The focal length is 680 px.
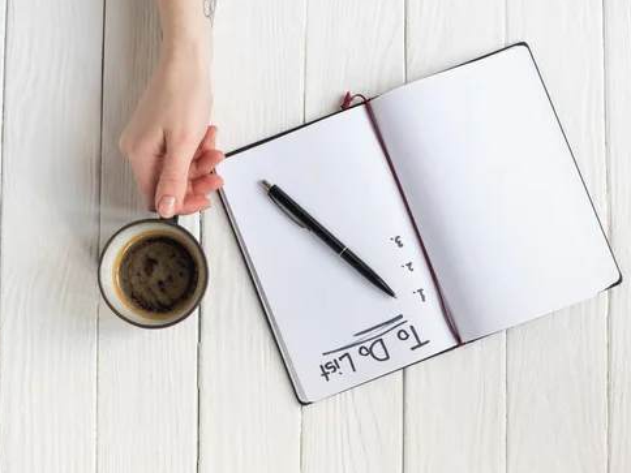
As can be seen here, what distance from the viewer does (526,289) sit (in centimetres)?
76

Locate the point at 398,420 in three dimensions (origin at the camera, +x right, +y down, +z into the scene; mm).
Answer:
(94, 209, 776)

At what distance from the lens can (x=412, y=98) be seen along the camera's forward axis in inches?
29.8

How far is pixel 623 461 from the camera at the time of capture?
789 mm

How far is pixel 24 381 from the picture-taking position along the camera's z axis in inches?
29.8

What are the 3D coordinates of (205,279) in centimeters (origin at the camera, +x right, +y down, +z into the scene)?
(-11, 4, 70)

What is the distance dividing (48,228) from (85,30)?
0.75 feet

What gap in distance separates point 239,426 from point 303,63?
42cm

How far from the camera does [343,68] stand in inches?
31.1

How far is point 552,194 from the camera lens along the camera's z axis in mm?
771

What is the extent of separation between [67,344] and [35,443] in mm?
114

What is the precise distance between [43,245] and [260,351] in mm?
269

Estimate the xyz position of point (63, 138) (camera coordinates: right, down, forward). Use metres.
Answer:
(-0.28, -0.11, 0.77)

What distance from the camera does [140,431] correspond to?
760mm

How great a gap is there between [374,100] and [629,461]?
1.67ft

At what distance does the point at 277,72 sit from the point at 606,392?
0.53 metres

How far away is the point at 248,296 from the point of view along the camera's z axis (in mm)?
769

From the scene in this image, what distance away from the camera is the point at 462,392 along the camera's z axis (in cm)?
78
